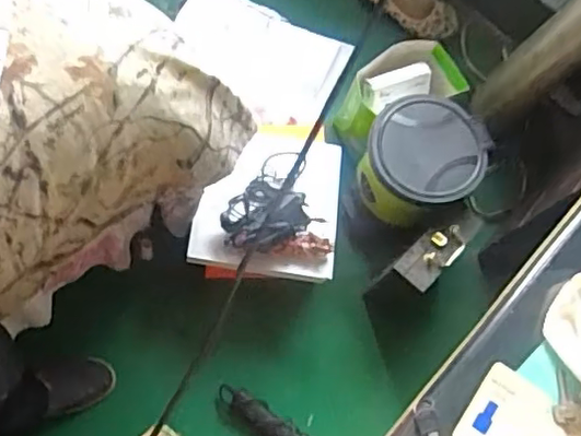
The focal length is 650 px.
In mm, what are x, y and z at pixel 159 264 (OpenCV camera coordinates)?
(-290, 105, 1404)

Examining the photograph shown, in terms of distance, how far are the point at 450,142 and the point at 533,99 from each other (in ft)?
1.248

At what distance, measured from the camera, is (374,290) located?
143.9 cm

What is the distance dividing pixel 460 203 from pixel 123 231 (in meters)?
0.696

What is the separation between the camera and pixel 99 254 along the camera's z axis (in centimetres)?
113.6

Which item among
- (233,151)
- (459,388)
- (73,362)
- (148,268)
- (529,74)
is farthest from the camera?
(529,74)

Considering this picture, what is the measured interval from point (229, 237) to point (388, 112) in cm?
40.7

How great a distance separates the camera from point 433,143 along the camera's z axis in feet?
4.460

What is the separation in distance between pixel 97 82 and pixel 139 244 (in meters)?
0.630

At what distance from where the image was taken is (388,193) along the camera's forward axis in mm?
1447

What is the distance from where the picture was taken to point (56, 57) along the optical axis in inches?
31.05

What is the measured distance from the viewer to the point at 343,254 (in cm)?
149.3

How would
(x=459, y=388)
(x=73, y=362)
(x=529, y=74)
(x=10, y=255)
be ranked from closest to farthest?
1. (x=459, y=388)
2. (x=10, y=255)
3. (x=73, y=362)
4. (x=529, y=74)

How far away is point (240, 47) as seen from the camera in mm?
1618

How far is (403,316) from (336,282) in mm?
159

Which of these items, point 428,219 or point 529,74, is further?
point 529,74

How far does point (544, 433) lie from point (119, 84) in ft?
2.029

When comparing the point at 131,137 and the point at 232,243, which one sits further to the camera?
the point at 232,243

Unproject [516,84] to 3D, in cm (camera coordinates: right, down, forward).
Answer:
(51.4, -29.8, 164.6)

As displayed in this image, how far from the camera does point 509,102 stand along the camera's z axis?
1.660 meters

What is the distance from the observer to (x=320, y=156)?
1366 millimetres

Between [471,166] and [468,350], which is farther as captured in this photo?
[471,166]

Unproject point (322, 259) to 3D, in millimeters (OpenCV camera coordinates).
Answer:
(58, 85, 1288)
